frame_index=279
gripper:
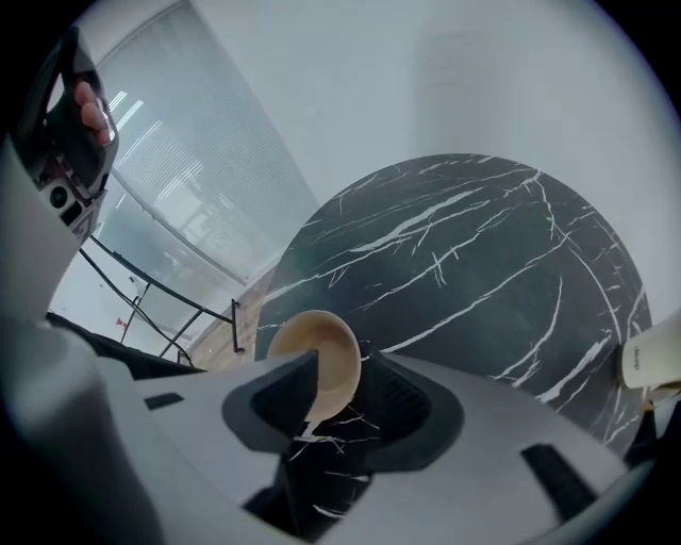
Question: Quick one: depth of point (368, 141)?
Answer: 24.3 inches

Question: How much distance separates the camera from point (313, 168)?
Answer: 41.0 inches

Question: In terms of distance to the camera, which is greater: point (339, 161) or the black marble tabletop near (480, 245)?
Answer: Point (339, 161)

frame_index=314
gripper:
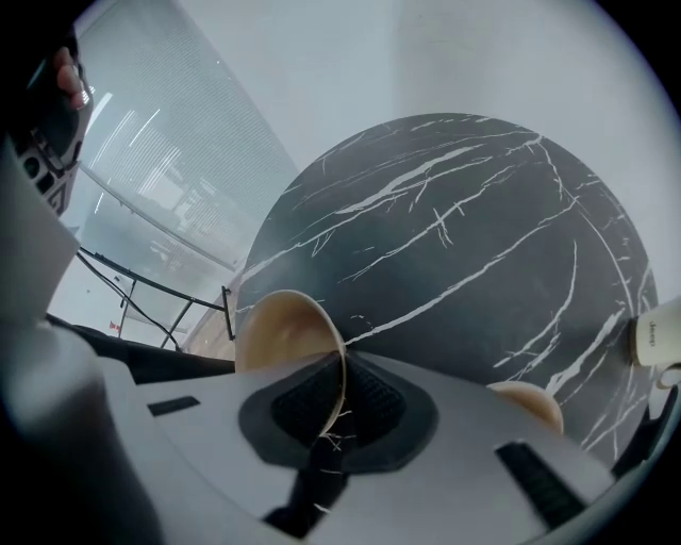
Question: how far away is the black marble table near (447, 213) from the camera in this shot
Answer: 6.6 inches

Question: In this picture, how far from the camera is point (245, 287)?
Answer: 9.4 inches

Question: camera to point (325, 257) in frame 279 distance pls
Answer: 11.7 inches

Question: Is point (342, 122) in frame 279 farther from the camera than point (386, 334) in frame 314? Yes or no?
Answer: Yes

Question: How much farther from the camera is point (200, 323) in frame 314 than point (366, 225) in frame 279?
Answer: 46.1 inches

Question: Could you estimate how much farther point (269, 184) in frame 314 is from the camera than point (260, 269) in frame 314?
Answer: 34.9 inches

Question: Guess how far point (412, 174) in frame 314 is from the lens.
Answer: 8.4 inches

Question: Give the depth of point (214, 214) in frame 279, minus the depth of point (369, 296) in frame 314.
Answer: 34.9 inches

